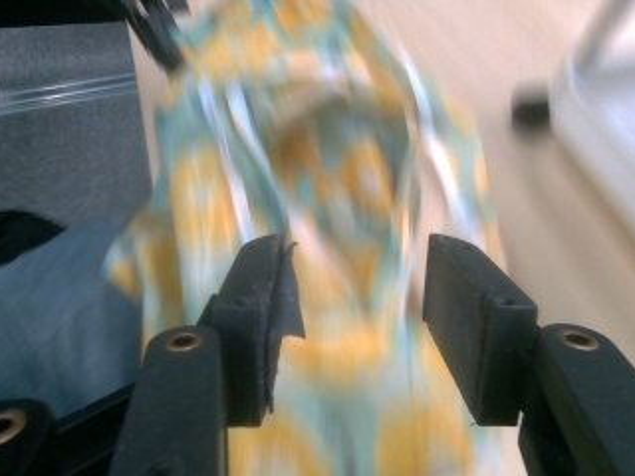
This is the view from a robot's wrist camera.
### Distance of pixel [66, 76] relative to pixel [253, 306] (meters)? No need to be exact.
Roughly 1.54 m

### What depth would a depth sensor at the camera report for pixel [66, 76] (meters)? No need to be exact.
Roughly 1.31 m

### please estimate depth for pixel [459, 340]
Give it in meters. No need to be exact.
Roughly 0.08 m

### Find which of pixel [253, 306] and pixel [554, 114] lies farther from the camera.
Pixel [554, 114]

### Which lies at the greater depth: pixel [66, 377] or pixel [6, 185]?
Pixel [6, 185]

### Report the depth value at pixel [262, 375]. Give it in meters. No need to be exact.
Roughly 0.07 m

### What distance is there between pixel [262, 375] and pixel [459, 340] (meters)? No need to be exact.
Roughly 0.04 m

